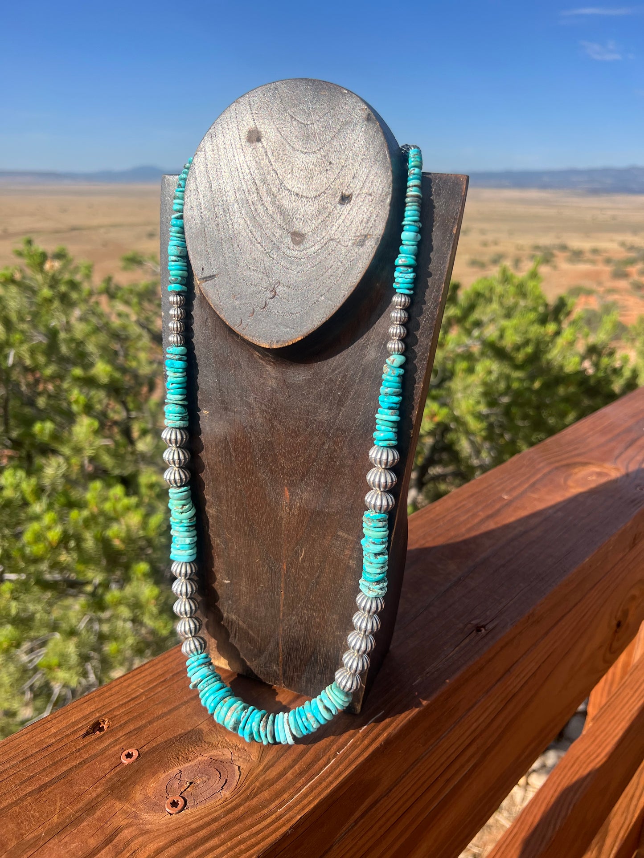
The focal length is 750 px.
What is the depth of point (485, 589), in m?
0.472
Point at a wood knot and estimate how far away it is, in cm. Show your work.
Pixel: (203, 780)
Opposite edges: (165, 792), (239, 769)
Size in the image = sqrt((239 - 165)^2 + (792 - 769)^2) = 77 px
Actual size: about 3.7 cm
Distance from the camera = focal length * actual size / size in the image = 750 * 3.7 / 77 = 36.0 cm
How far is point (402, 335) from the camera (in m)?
0.344
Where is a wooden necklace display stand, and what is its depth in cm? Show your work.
Pixel: (298, 366)
Opposite edges: (280, 684), (315, 83)
Size in the image = sqrt((315 - 280)^2 + (684 - 83)^2) = 602 px
Actual size: about 29.1 cm
Distance from the camera = focal length * actual size / size in the image = 750 * 29.1 / 602 = 36.3 cm
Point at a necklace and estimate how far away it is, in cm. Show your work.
Pixel: (372, 519)
Opposite edges: (264, 742), (406, 146)
Size in the image = sqrt((406 - 264)^2 + (742 - 146)^2) = 613 px
Actual size: about 30.8 cm
Distance from the camera = focal length * actual size / size in the image = 750 * 30.8 / 613 = 37.7 cm
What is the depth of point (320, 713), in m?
0.373
